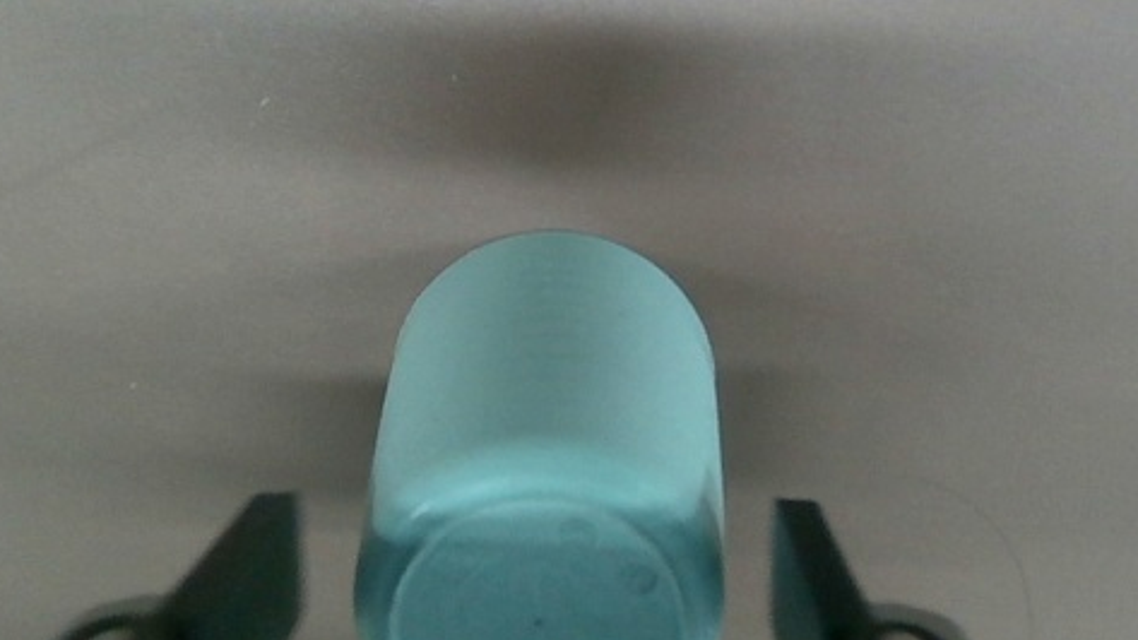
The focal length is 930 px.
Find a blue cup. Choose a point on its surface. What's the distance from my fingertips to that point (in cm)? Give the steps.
Where the fingertips would meet: at (543, 532), depth ~ 16.4 cm
Blue cup: at (537, 588), depth ~ 13.4 cm
Ahead = object depth - fingertip depth = 13.4 - 16.4 = -3.0 cm
Right of the fingertips ~ 0.1 cm
Down from the fingertips ~ -0.3 cm
Straight-line distance = sqrt(ahead**2 + right**2 + down**2) = sqrt((-3.0)**2 + 0.1**2 + (-0.3)**2) = 3.0 cm
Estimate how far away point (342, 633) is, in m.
0.231
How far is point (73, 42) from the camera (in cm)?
19.6
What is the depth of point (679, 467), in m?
0.143
